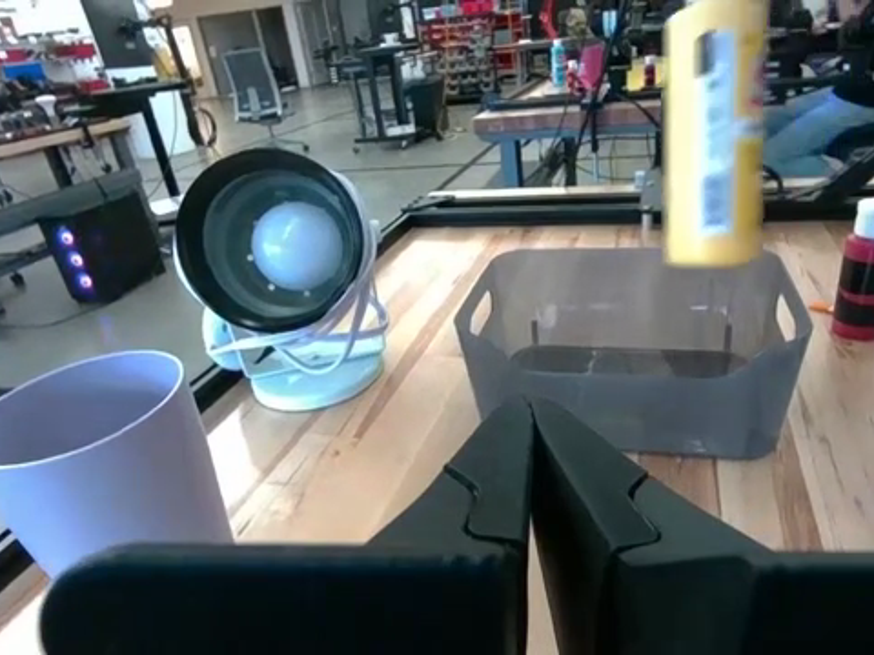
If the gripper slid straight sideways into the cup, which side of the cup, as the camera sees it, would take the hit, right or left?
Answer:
Right.
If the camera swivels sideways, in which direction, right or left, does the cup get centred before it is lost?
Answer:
Left.
